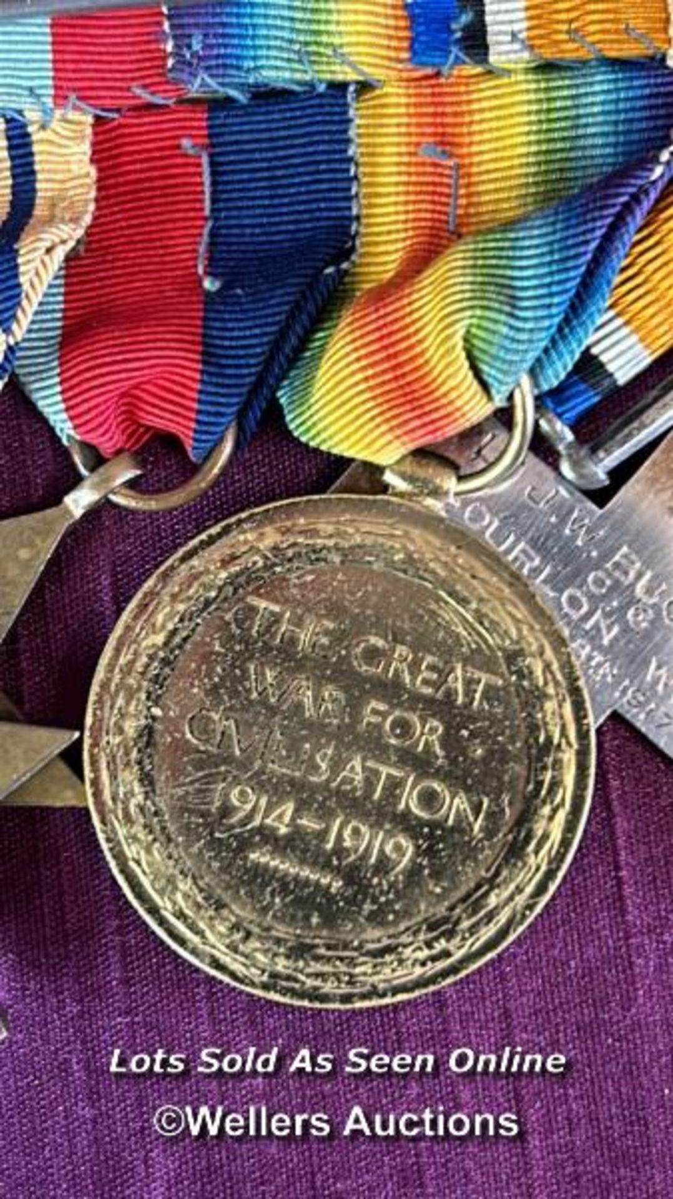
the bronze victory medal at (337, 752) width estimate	36 mm
